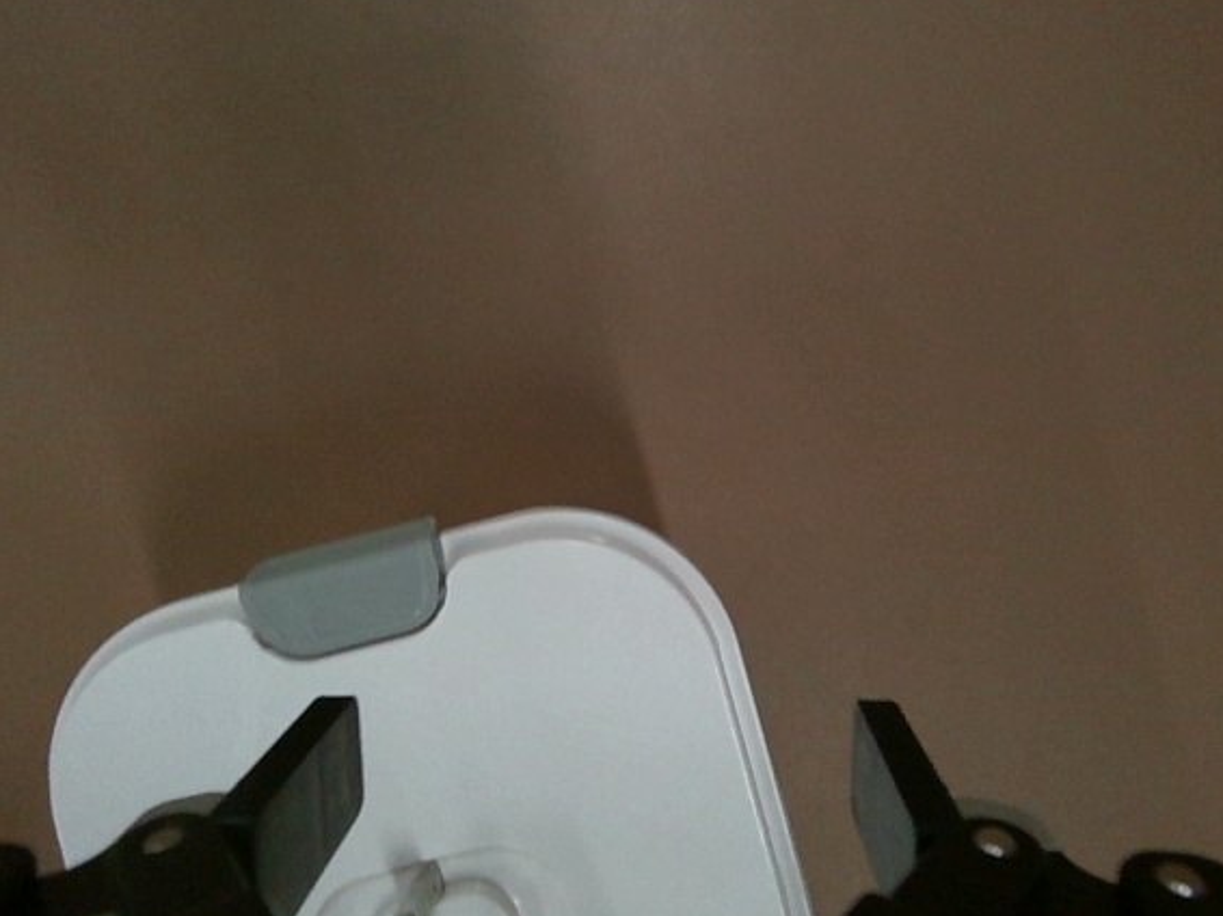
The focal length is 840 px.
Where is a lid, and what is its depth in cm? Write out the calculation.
Location: (562, 737)
Endpoints: (57, 723), (757, 723)
Apparent size = 757 - 57 = 700 px
Actual size: about 22.9 cm
Depth = focal length * actual size / apparent size = 840 * 22.9 / 700 = 27.5 cm
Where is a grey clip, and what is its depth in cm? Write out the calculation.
Location: (361, 590)
Endpoints: (249, 618), (444, 569)
Apparent size = sqrt((444 - 249)^2 + (618 - 569)^2) = 201 px
Actual size: about 6.4 cm
Depth = focal length * actual size / apparent size = 840 * 6.4 / 201 = 26.7 cm
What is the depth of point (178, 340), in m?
0.422
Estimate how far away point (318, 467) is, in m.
0.423
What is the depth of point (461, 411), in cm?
42.3
